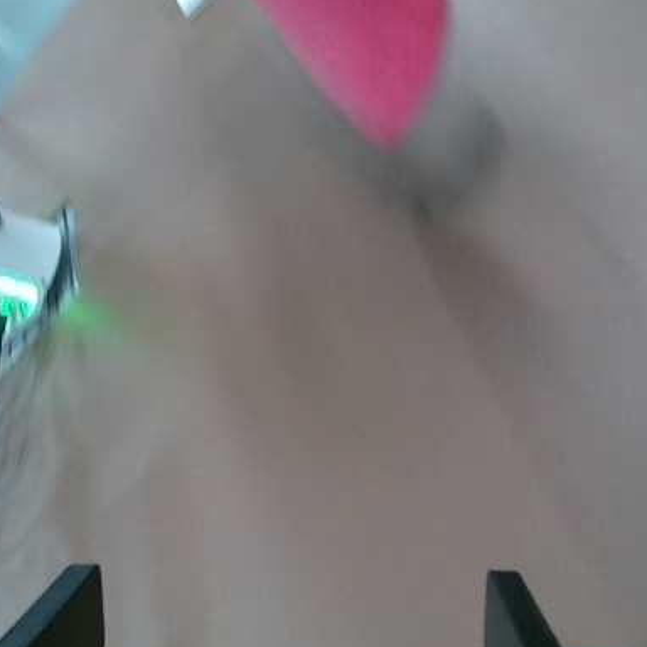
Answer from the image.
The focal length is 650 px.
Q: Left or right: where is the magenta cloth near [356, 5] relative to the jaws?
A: right
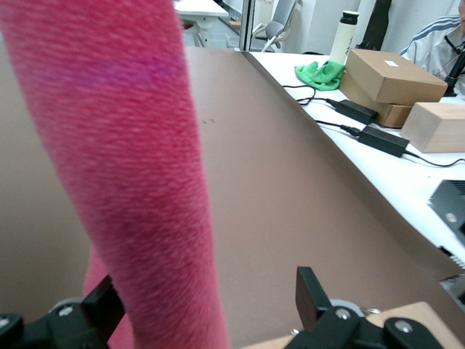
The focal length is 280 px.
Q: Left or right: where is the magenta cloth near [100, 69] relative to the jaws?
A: left
